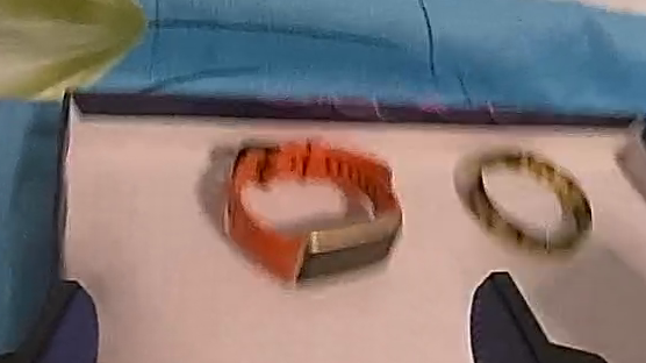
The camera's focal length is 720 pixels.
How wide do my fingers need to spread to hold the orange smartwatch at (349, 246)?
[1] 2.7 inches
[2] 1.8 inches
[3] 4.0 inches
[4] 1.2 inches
[1]
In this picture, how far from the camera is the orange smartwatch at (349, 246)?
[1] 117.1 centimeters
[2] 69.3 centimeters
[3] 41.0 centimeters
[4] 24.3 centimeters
[4]
